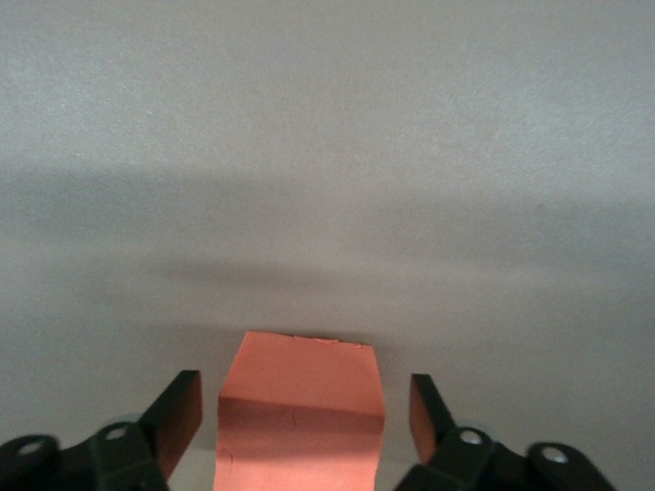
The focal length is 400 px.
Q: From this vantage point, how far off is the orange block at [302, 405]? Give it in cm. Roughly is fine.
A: 14 centimeters
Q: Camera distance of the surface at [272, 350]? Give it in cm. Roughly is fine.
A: 18 centimeters
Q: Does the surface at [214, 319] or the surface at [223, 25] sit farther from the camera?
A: the surface at [214, 319]
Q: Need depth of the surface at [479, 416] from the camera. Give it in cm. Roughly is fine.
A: 20 centimeters
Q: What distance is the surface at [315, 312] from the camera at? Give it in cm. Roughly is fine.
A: 19 centimeters
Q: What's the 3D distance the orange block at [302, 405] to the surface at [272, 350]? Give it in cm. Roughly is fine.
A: 4 centimeters
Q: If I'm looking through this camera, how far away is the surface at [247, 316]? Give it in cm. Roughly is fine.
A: 19 centimeters
